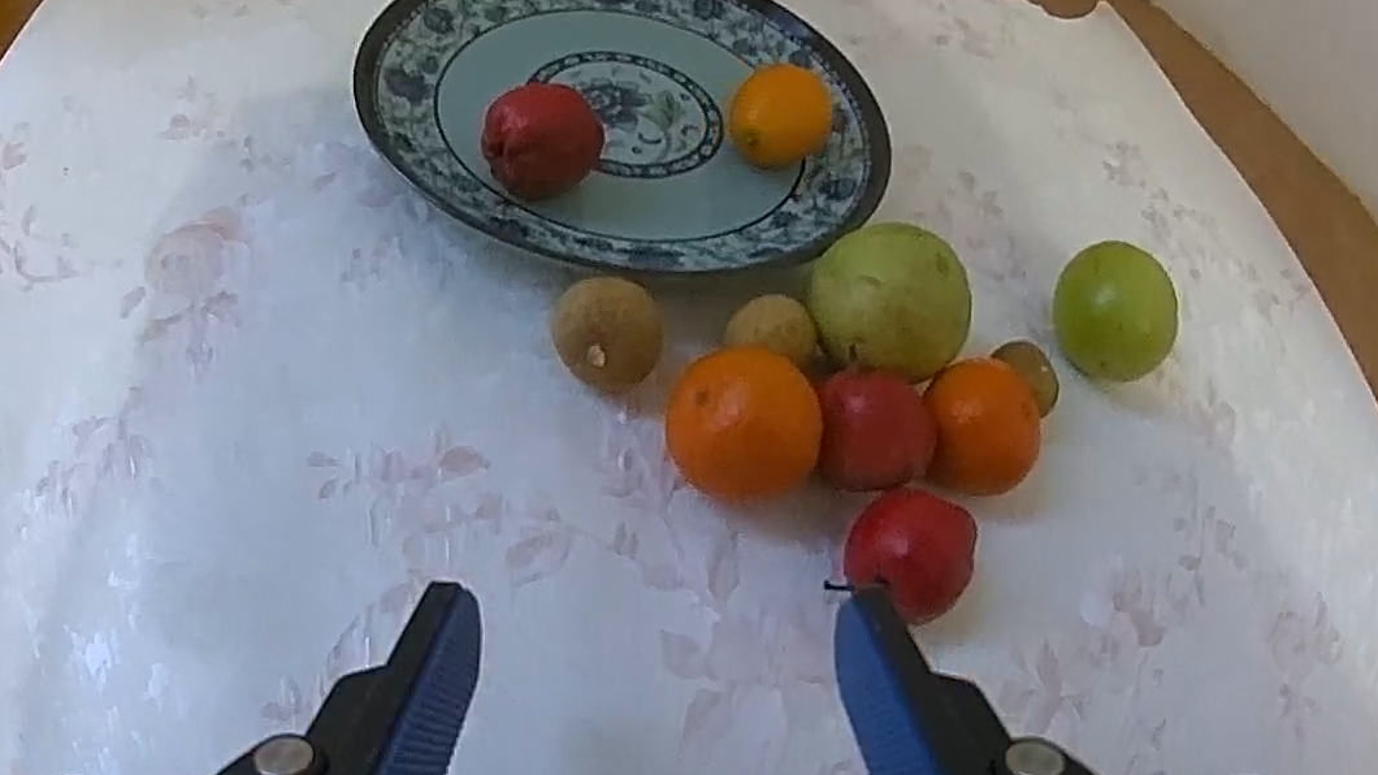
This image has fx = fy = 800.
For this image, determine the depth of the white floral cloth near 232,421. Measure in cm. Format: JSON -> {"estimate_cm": 17.3}
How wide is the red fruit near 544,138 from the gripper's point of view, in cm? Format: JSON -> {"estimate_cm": 3.3}
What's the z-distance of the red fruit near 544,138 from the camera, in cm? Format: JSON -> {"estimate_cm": 20.1}
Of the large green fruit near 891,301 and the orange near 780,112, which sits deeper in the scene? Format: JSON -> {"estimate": "orange"}
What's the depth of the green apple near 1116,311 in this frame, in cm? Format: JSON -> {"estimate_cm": 21.6}
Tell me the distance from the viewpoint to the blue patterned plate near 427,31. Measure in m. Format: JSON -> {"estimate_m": 0.247}
